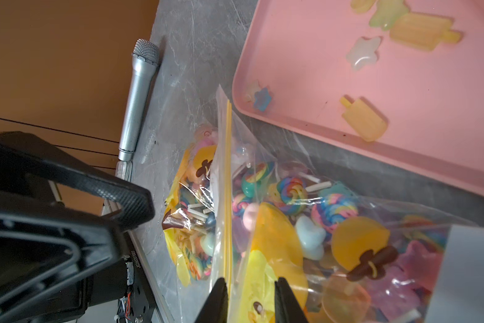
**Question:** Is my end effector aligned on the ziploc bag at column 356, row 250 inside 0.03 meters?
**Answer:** No.

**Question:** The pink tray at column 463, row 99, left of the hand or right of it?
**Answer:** Right.

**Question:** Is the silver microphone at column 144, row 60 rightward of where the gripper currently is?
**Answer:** No.

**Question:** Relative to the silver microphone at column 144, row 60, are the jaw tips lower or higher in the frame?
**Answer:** Lower.

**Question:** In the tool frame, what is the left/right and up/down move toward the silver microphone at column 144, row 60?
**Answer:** Left by 0.203 meters, up by 0.087 meters.

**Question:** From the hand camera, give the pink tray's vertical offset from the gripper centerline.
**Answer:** Up by 0.070 meters.

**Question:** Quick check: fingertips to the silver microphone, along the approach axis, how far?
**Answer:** 0.373 meters.

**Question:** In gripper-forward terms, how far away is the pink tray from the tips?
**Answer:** 0.049 meters.

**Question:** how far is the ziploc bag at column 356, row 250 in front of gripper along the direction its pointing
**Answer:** 0.013 meters.

